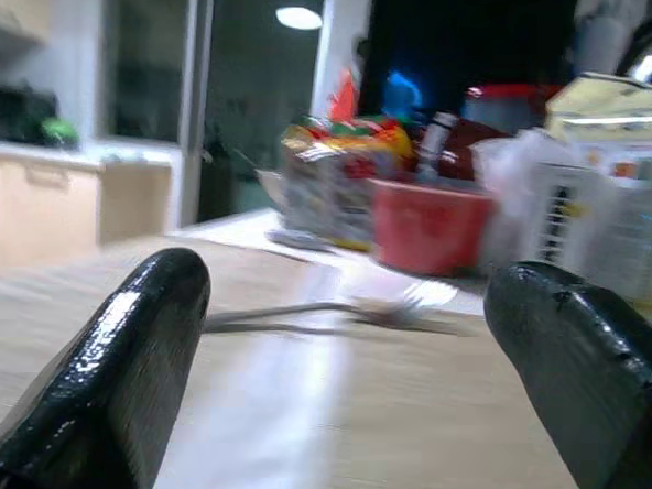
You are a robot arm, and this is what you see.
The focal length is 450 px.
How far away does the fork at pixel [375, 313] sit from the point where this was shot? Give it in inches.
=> Approximately 11.9 inches.
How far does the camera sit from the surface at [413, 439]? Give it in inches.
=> Around 6.6 inches.
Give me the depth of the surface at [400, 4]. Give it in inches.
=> I'd estimate 31.6 inches.
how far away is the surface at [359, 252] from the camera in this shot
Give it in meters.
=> It's roughly 0.523 meters from the lens.
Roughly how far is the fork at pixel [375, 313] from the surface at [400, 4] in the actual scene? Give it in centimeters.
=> Roughly 69.7 centimeters in a straight line.
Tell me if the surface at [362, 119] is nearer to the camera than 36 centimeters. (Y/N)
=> N.
